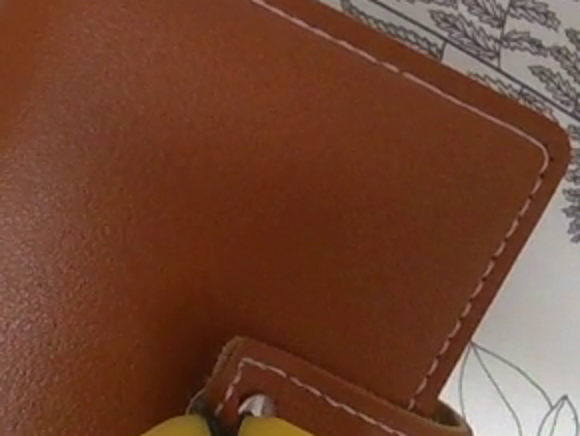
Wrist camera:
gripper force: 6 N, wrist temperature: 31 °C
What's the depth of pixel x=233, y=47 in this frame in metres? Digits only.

0.092

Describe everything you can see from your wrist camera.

A brown leather item with pale stitching along its edges fills most of the view, with a smaller stitched flap and a shiny metal piece near the bottom. It rests on a white surface printed with dark line drawings of leaves. Two yellow tips, probably your gripper's fingers, show at the bottom edge.

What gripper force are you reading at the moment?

6 N

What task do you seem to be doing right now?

Possibly gripping a leather item's strap or flap.

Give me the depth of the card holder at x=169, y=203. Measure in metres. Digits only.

0.094

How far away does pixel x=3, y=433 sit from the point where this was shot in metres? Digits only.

0.097

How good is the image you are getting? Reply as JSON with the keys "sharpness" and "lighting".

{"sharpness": "somewhat soft", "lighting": "uneven, with a darker area toward the bottom"}

